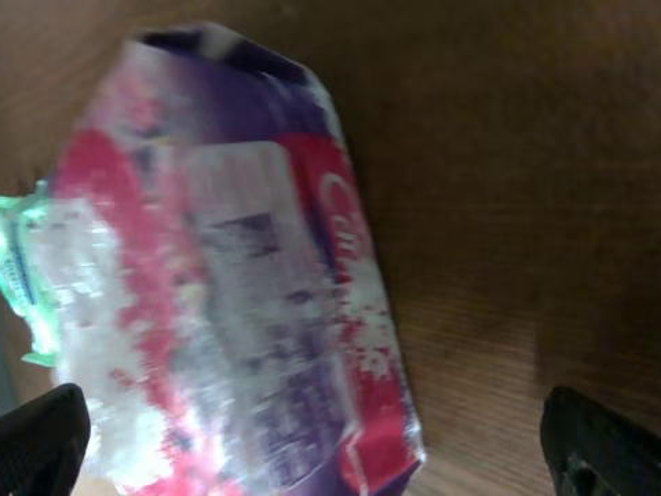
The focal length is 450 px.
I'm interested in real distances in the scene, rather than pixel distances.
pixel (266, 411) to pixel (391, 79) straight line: 3.4 inches
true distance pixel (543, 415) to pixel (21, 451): 4.1 inches
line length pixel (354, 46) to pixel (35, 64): 9.9 inches
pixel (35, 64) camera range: 10.6 inches
